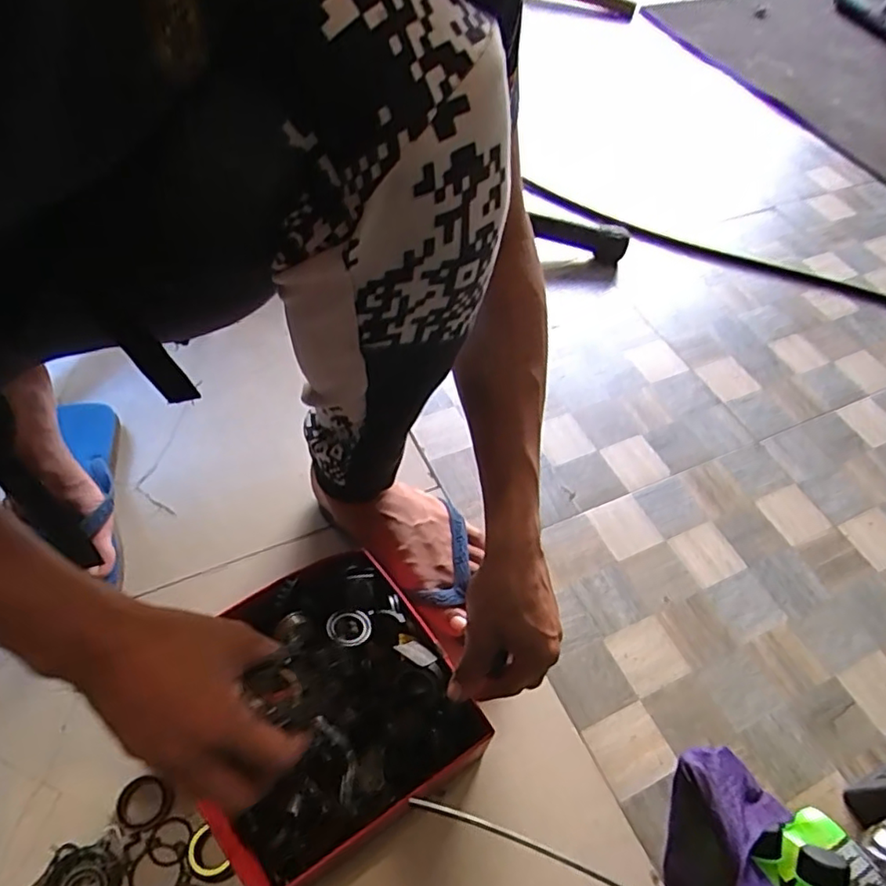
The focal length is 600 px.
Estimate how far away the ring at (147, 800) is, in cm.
49.3
